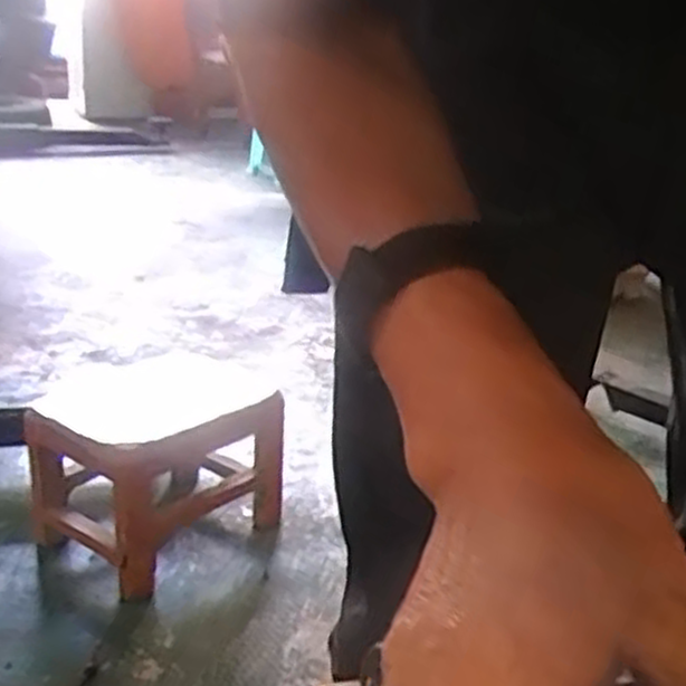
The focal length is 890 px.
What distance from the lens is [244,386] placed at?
2106mm

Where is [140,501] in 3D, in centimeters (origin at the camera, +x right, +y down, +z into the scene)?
(-27.0, 21.1, 118.9)

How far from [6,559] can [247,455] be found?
44.3 centimetres

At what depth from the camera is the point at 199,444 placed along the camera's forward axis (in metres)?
1.22

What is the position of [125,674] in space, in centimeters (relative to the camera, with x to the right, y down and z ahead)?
(-26.1, 39.9, 106.7)

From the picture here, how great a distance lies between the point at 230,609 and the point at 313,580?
128 mm

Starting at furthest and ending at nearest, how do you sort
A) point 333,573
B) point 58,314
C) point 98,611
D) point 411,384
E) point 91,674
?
point 58,314
point 333,573
point 98,611
point 91,674
point 411,384

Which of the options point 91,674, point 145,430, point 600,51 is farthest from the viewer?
point 145,430

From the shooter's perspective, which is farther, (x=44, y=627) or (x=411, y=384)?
(x=44, y=627)

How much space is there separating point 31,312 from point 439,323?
217.3 cm

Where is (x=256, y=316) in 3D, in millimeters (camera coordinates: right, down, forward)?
(-214, -64, 2214)

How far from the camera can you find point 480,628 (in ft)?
0.72

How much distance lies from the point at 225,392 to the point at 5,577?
90.7 cm

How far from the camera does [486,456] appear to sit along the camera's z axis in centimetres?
26.2

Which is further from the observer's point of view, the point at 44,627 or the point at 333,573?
the point at 333,573

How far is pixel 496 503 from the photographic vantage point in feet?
0.81

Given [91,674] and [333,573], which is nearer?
[91,674]

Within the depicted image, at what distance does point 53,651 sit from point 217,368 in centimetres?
106.9

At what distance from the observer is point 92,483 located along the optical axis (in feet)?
4.43

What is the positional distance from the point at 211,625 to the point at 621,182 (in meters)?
0.92

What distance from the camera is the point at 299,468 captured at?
1.58 metres

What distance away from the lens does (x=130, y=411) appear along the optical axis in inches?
75.99

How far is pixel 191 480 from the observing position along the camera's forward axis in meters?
1.50
